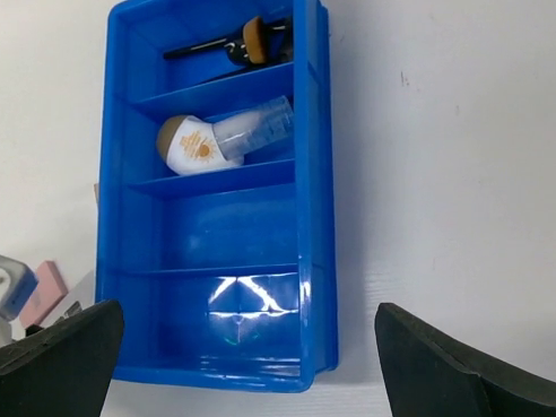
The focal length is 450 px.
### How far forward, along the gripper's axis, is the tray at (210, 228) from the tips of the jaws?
About 21.7 centimeters

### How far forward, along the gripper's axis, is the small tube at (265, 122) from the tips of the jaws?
About 25.1 centimeters

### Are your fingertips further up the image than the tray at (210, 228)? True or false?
False

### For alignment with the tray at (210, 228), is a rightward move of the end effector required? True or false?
False

